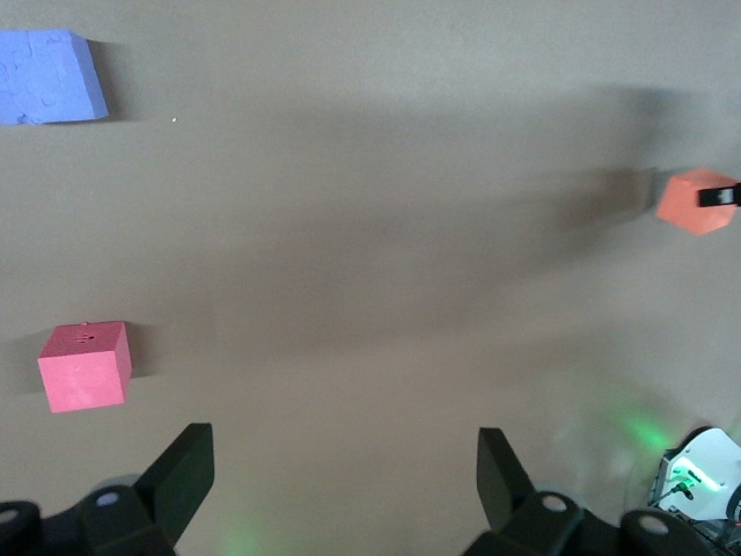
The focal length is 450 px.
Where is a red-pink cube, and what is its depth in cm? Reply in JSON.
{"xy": [85, 366], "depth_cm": 40.3}
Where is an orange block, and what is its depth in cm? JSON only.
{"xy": [691, 200], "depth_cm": 57.3}
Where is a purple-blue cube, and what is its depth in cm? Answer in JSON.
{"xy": [46, 74], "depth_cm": 31.6}
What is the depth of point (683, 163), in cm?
64.3
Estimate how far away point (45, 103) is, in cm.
32.2
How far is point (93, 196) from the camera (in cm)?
40.5
